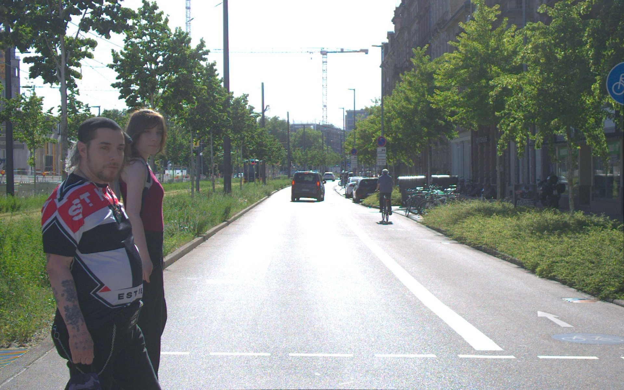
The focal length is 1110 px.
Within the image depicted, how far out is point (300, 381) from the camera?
8353 millimetres

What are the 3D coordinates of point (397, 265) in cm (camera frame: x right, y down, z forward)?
(156, 132, 1989)

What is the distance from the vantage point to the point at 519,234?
76.8 feet

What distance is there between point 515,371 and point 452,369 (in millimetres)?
531

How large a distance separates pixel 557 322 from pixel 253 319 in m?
3.31

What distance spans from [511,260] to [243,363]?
13.7 metres

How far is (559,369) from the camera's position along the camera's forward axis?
29.8 ft

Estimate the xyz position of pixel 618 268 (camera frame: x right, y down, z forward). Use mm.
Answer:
(4314, 1080, 15566)

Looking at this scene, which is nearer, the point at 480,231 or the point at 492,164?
the point at 480,231

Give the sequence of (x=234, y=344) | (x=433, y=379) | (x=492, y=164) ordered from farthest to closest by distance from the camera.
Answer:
(x=492, y=164), (x=234, y=344), (x=433, y=379)

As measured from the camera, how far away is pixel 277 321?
11.8 metres

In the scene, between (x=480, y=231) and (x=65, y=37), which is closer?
(x=65, y=37)

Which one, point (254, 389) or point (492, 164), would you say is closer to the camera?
point (254, 389)

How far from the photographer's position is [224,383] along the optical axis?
840 centimetres

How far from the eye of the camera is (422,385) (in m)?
8.36

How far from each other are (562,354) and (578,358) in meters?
0.17

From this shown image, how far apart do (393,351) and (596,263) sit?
7.35 meters

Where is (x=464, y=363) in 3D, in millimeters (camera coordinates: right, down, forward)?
(1292, 1434, 9308)

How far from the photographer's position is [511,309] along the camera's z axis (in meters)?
13.5

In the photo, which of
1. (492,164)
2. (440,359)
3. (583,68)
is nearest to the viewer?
(440,359)

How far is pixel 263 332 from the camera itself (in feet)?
35.9

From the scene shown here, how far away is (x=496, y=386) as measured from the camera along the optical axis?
27.2 feet

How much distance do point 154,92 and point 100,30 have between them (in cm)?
997
